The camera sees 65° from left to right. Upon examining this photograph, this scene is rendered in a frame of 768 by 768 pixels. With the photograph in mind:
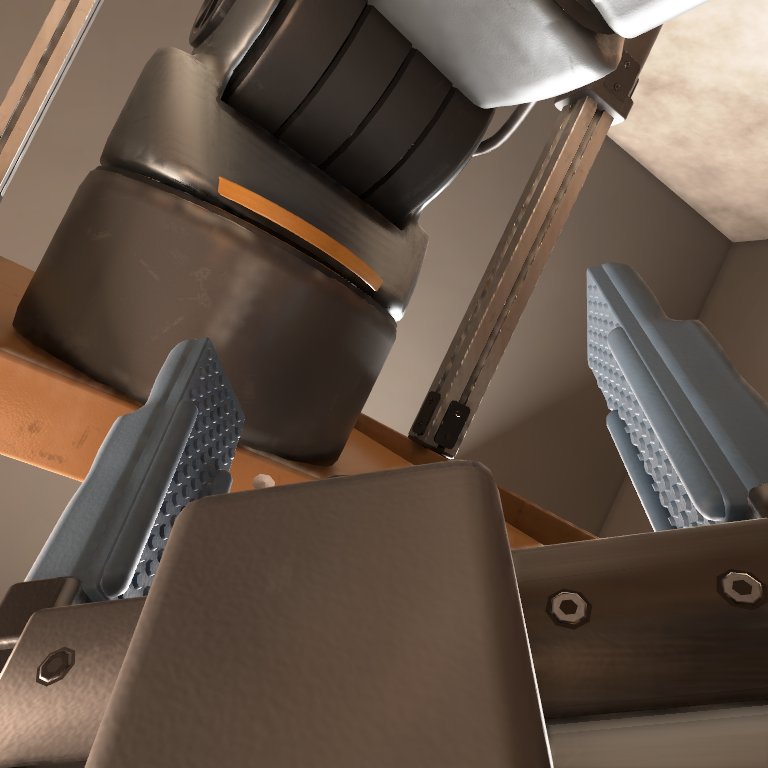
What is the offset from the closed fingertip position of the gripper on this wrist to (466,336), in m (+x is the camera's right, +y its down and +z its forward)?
(0.074, -0.036, 0.417)

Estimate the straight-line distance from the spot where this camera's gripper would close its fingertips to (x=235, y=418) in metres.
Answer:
0.048

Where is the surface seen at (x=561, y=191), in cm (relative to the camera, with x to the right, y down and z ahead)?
(17.2, -18.6, 58.3)

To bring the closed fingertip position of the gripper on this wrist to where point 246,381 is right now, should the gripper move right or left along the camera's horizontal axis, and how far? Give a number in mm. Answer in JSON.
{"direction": "left", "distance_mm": 52}

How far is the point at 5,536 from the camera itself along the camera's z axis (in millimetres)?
1757

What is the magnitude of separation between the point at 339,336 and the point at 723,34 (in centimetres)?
197.1

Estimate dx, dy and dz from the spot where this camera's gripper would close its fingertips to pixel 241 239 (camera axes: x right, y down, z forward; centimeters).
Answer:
(-5.3, -4.0, 4.7)

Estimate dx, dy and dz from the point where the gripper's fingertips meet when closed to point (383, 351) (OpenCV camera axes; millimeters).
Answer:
(-5, -5, 101)

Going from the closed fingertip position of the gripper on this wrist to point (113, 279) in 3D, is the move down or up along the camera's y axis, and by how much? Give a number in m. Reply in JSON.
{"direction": "up", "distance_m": 0.026}

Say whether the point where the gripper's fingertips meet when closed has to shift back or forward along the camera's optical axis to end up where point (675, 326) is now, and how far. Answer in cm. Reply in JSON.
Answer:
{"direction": "back", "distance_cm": 4.1}

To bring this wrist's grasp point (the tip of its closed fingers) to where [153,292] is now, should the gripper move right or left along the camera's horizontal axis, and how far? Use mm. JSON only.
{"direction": "left", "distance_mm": 82}

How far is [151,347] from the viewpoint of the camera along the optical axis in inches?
7.92

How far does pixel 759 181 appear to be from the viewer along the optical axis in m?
2.194

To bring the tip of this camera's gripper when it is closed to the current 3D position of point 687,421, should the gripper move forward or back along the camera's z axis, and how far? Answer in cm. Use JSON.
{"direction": "back", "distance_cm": 6.1}

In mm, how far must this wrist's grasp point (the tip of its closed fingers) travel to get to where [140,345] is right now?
96

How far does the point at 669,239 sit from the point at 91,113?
7.206 feet

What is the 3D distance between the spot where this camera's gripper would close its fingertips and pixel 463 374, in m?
0.412

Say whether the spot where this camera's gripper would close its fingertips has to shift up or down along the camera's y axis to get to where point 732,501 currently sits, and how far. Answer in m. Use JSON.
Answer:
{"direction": "down", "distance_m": 0.026}

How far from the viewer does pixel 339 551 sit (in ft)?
0.164

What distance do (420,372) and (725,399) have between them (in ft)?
6.854
